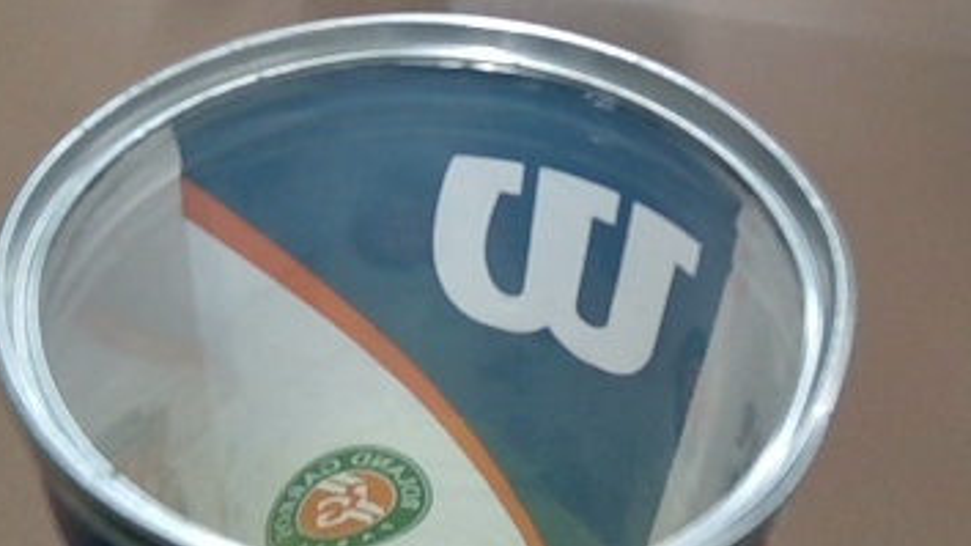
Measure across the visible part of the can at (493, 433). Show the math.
Actual size ≈ 7.2 cm
Endpoints: (28, 433), (821, 433)
Apparent size = 821 - 28 = 793 px
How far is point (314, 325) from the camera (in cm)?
15.4
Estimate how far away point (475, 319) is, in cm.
15.5
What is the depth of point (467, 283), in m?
0.15
